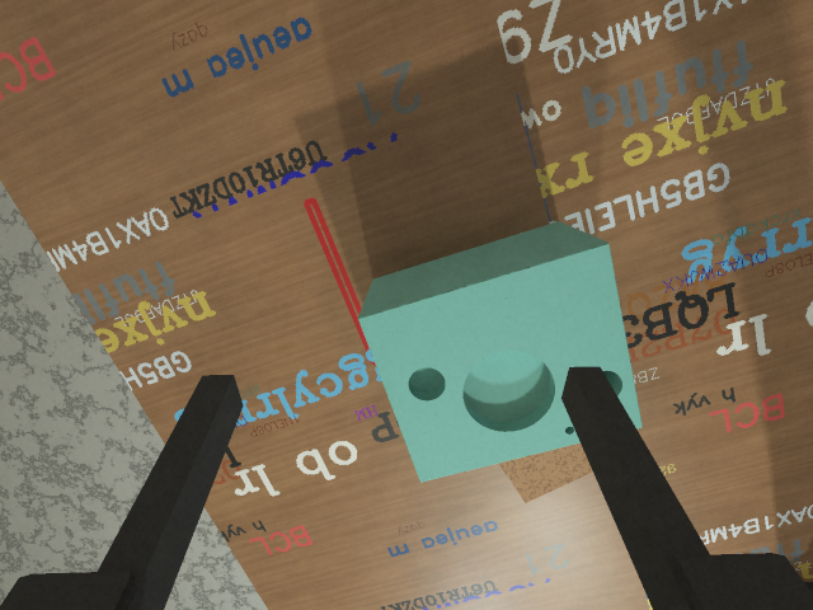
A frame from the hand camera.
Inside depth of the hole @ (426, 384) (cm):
1.0 centimeters
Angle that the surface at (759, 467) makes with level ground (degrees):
0 deg
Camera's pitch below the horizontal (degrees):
72 deg
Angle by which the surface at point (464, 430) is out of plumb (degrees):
90 deg
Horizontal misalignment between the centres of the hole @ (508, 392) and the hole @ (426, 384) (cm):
4.5 centimeters
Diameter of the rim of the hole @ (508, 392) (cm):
5.0 centimeters
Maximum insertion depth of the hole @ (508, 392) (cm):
1.0 centimeters
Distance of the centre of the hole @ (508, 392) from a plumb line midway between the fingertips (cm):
8.1 centimeters
